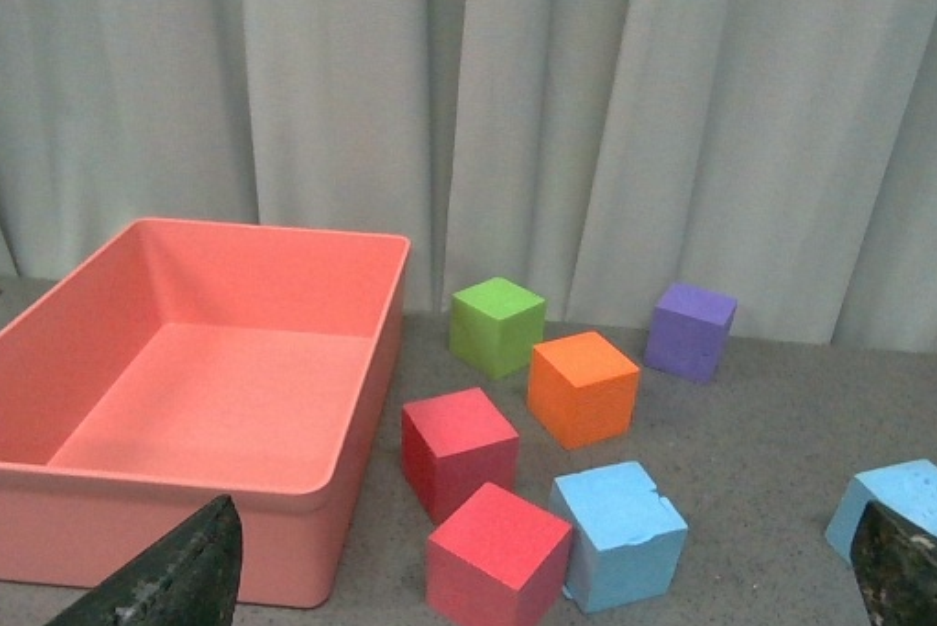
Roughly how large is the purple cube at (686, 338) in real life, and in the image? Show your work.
Real size ≈ 7.9 cm
Edge pixels: (675, 373), (702, 289)
Apparent size = √((702 − 675)² + (373 − 289)²) = 88 px
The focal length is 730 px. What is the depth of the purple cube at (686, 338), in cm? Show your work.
Distance = focal length × real size ÷ apparent size = 730 × 7.9 ÷ 88 = 65.5 cm
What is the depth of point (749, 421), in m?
0.609
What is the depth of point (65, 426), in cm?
52.9
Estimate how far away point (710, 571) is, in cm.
46.7
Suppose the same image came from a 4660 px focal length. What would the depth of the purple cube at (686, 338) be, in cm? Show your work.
Distance = focal length × real size ÷ apparent size = 4660 × 7.9 ÷ 88 = 418.3 cm
